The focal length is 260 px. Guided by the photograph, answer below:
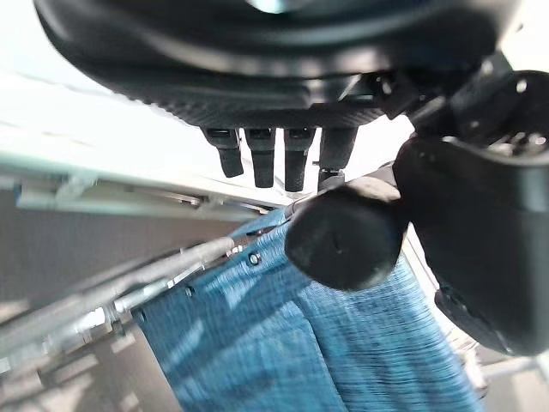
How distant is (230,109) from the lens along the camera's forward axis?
71 millimetres

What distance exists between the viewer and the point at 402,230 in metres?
0.075

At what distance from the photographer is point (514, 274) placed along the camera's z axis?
0.069 metres

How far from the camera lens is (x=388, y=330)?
231 mm

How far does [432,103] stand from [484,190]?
2.4 cm

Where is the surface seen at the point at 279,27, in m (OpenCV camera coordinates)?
(-0.001, -0.034, 0.046)

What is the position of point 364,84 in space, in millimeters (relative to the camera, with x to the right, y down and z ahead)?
(20, -33, 66)

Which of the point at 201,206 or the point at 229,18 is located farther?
the point at 201,206

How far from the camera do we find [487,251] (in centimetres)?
6.5

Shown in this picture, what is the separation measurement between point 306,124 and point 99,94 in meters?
0.287

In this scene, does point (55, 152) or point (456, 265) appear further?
point (55, 152)

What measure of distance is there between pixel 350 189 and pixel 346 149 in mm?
48

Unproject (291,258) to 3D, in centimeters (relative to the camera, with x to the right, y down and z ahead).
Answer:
(0.2, 1.5, 9.1)

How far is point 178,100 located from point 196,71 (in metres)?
0.011

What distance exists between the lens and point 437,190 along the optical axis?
6.2cm

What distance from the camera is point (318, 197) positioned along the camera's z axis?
3.13 inches

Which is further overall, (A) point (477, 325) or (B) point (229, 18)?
(A) point (477, 325)

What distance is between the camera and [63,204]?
0.302 metres

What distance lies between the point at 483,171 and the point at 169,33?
0.065 metres

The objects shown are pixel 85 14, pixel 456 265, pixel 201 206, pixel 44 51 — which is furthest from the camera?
pixel 201 206

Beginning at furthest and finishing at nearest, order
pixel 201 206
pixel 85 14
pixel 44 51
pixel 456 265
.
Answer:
pixel 201 206
pixel 44 51
pixel 456 265
pixel 85 14

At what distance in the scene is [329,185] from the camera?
0.441 feet

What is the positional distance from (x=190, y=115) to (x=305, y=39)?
0.133 ft
